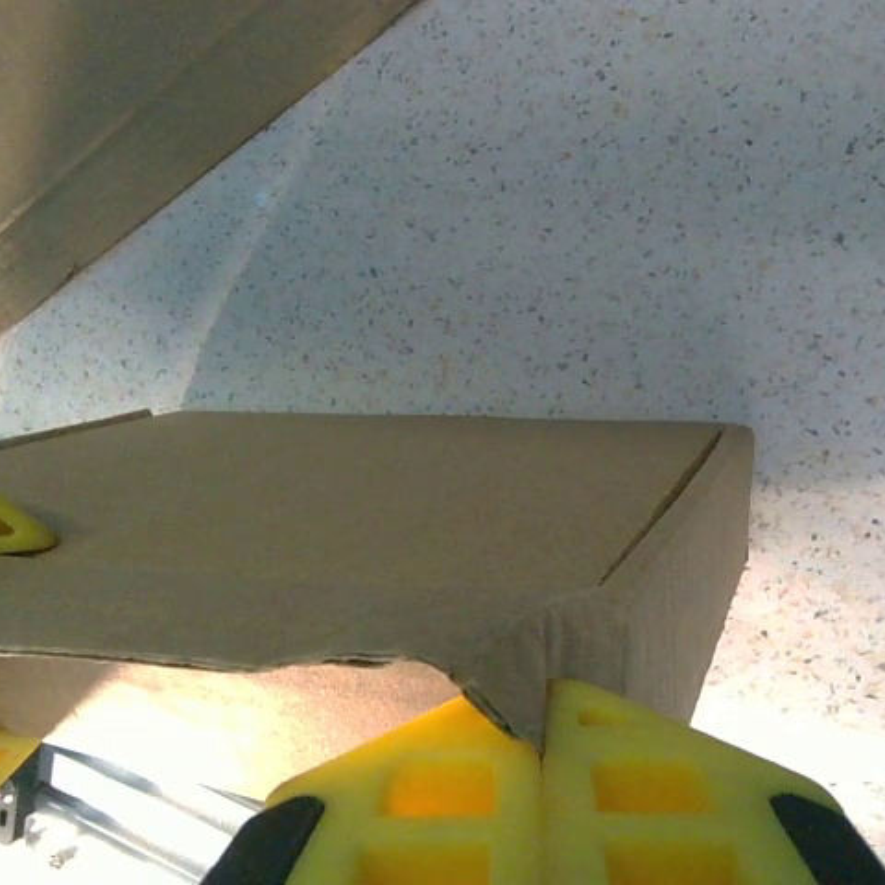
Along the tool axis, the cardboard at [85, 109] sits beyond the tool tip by 13 inches.
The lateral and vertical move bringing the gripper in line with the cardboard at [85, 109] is 9 inches to the left and 3 inches up.
